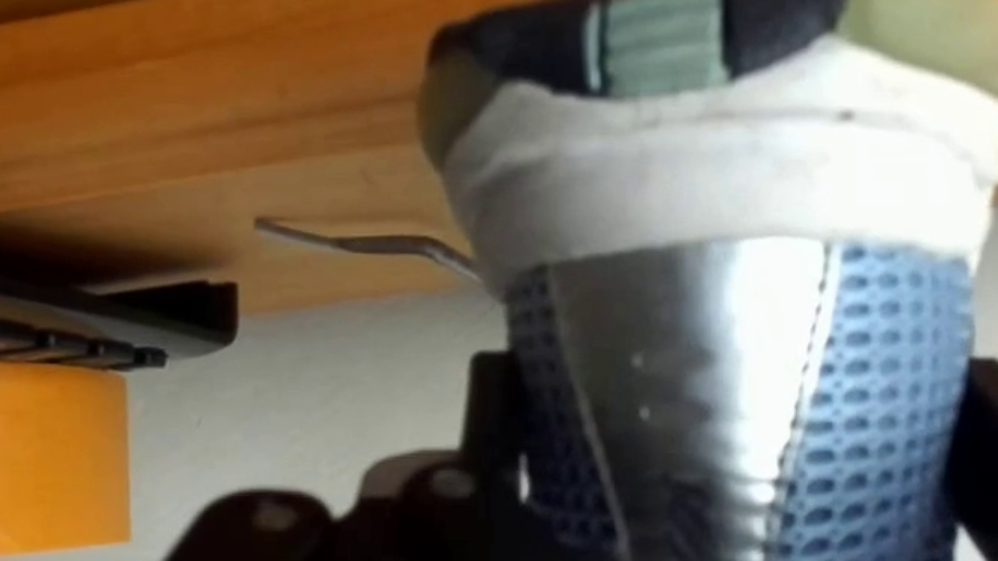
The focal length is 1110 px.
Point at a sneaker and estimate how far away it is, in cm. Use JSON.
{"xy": [716, 136], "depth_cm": 13.0}
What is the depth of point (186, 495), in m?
0.479
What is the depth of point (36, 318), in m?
0.256
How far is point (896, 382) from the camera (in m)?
0.138
